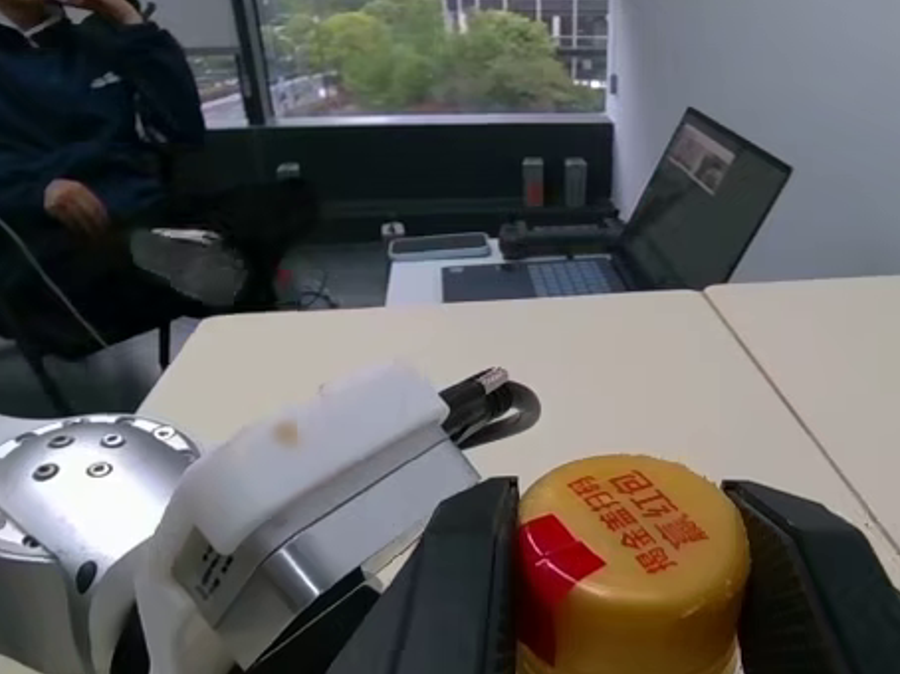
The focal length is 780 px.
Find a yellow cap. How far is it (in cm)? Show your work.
Location: (633, 546)
Edge pixels: (523, 594), (743, 597)
Apparent size = sqrt((743 - 523)^2 + (597 - 594)^2) = 220 px
True size: about 2.3 cm
Depth = focal length * true size / apparent size = 780 * 2.3 / 220 = 8.2 cm
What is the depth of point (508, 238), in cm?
93.8
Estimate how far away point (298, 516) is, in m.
0.110
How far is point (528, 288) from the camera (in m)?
0.912
